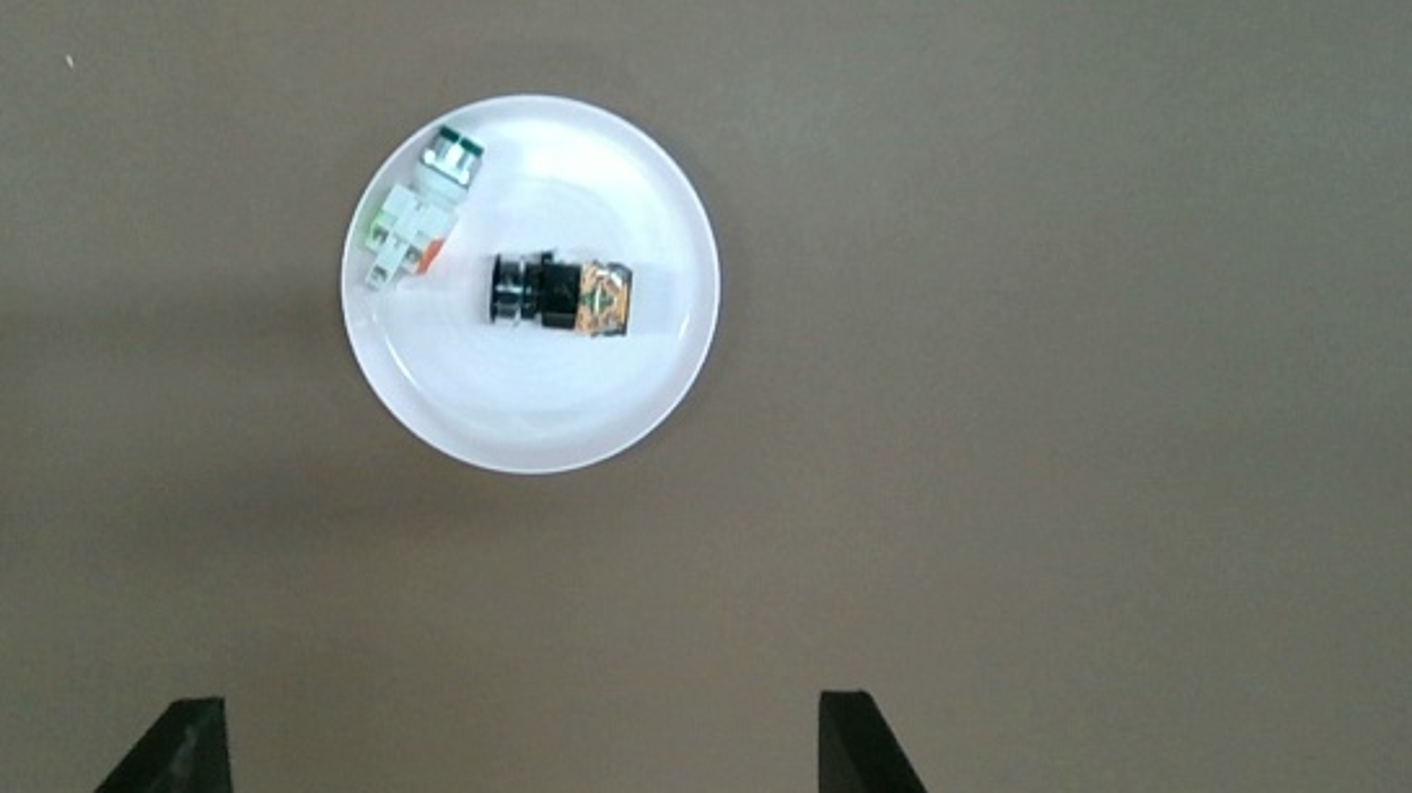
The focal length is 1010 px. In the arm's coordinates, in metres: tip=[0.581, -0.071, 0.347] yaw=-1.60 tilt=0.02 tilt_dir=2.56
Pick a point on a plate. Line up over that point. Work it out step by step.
Plate: pixel (522, 397)
Going straight down, the gripper lands at: (567, 376)
Error right in the picture ≈ -0.024 m
Error up in the picture ≈ -0.011 m
Picture right, in the arm's axes = (cos(yaw), sin(yaw)) = (cos(-1.60), sin(-1.60)) = (-0.029, -1.000)
Picture up, in the arm's axes = (-sin(yaw), cos(yaw)) = (1.000, -0.029)
Move = error right × picture right + error up × picture up = -0.024 × (-0.029, -1.000) + (-0.011) × (1.000, -0.029) = (-0.010, 0.024) m
Goal = tip + move = (0.581, -0.071) + (-0.010, 0.024) = (0.571, -0.047) m
Distance to move = √((-0.010)² + 0.024²) = 0.026 m
Lined up before the move (within 0.02 m)? 0.026 ≥ 0.02, so no
